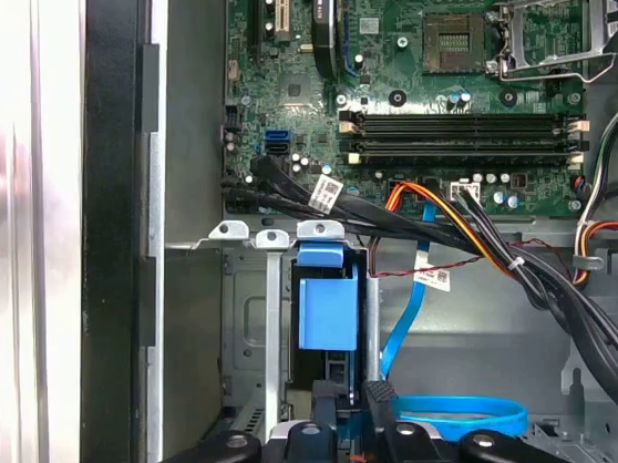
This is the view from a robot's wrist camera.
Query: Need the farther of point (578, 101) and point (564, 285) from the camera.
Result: point (578, 101)
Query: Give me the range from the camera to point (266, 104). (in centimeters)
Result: 30.7 centimeters
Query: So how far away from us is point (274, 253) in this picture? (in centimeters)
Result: 16.6 centimeters
